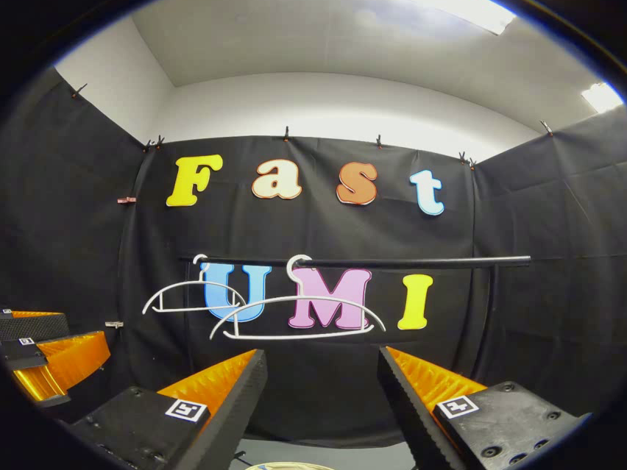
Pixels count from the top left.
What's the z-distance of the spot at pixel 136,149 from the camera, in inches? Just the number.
38.9
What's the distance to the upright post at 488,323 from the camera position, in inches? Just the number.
9.9
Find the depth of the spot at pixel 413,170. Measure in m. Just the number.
1.196
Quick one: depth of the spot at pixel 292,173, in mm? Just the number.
1107
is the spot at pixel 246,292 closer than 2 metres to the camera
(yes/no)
Yes.
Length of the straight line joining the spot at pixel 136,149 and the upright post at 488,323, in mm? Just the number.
1641
